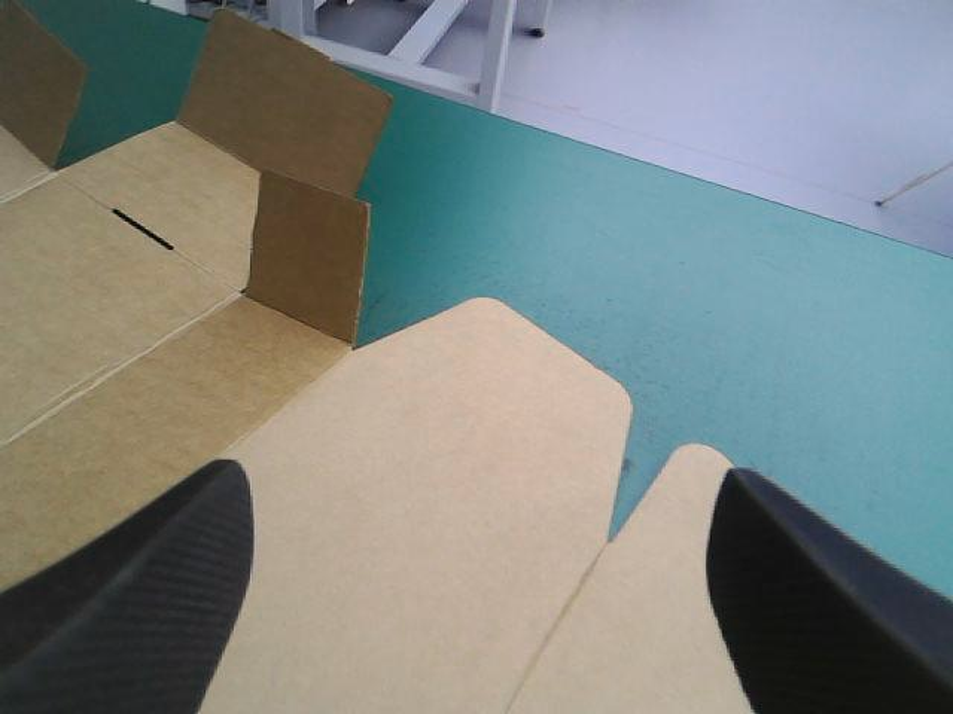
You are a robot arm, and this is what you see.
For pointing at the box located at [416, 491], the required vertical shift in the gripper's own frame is down.
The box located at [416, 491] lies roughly 11.0 in from the fingertips.
